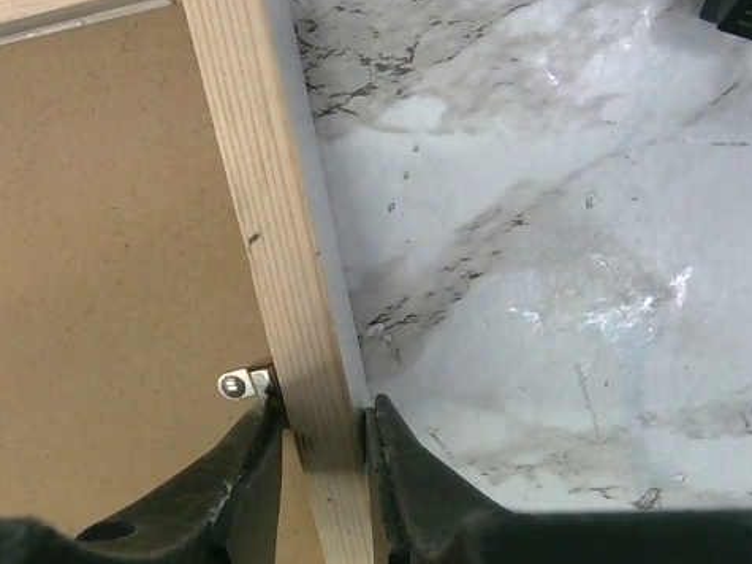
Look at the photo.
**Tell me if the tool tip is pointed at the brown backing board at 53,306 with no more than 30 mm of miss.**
No

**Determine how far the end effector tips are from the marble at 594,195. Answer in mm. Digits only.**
76

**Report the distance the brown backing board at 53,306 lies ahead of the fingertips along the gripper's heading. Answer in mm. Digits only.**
20

